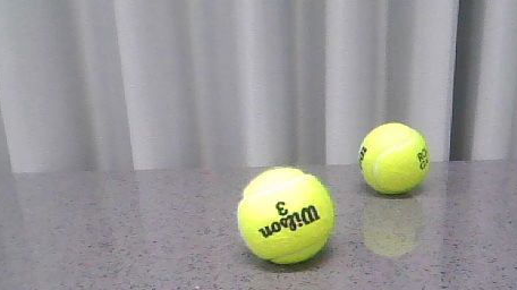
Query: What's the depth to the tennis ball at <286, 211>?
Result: 36.5 cm or so.
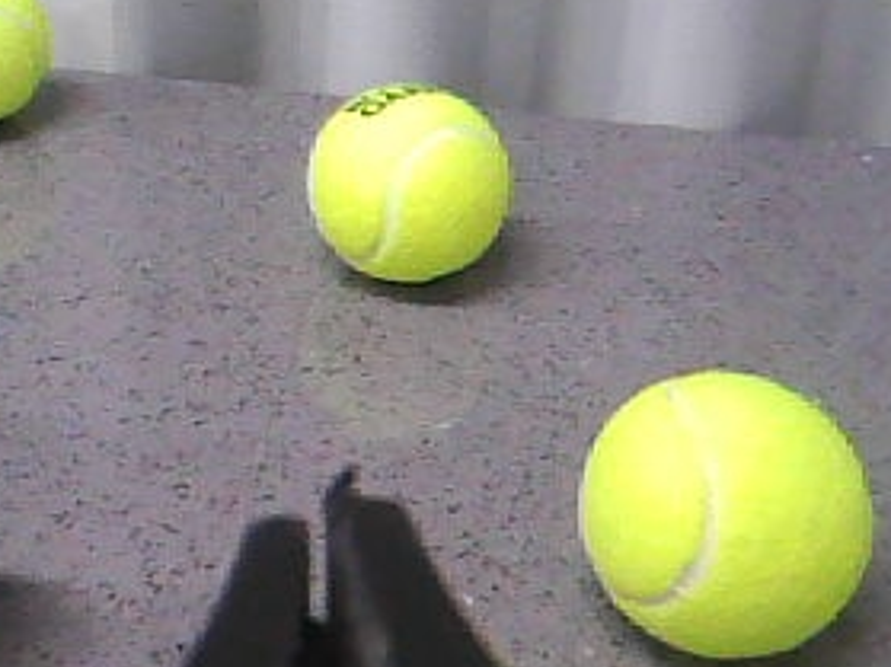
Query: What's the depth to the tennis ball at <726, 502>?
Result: 35.0 cm or so.
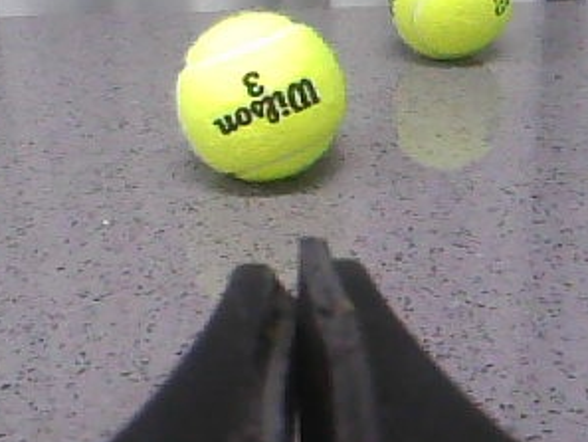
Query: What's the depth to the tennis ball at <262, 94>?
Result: 36.4 cm or so.
